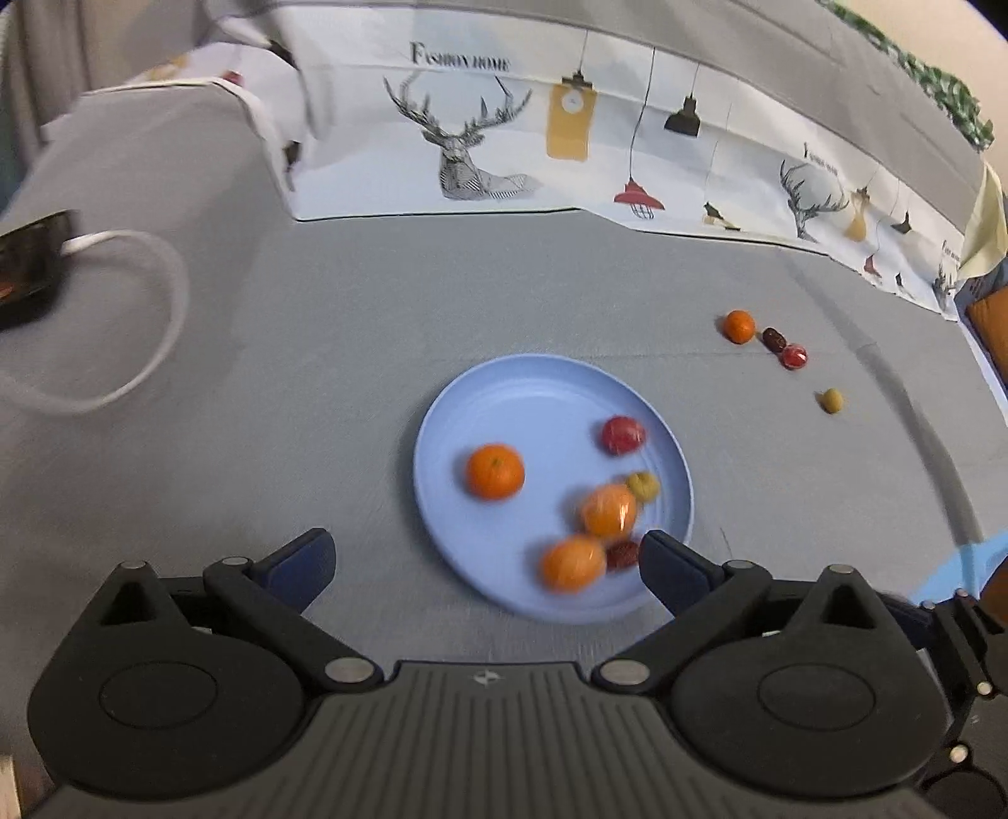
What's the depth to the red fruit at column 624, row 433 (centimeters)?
I'd estimate 33.4 cm.

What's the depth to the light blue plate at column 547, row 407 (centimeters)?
I'd estimate 35.0 cm.

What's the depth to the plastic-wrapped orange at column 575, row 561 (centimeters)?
I'd estimate 26.8 cm.

